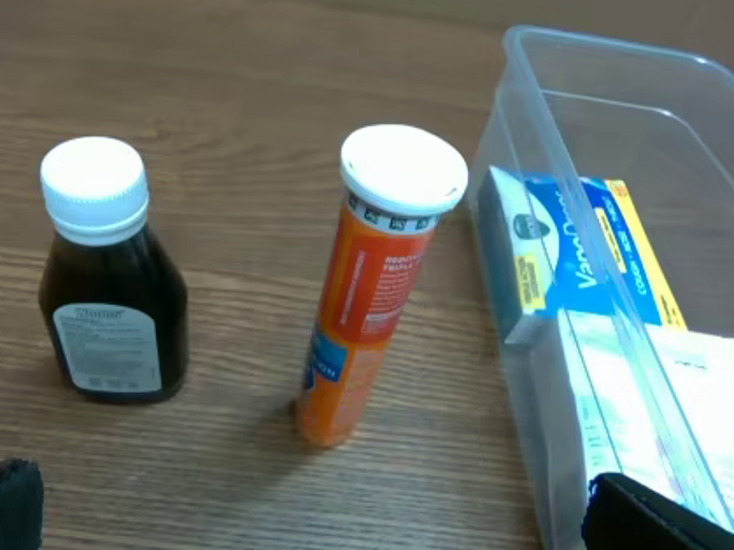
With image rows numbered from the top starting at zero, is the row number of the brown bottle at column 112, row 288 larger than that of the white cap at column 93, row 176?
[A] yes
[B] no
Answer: [A]
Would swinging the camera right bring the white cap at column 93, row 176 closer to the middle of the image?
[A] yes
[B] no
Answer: [B]
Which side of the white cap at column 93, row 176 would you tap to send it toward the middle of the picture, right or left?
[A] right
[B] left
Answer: [B]
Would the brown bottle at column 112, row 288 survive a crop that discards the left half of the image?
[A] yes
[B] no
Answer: [B]
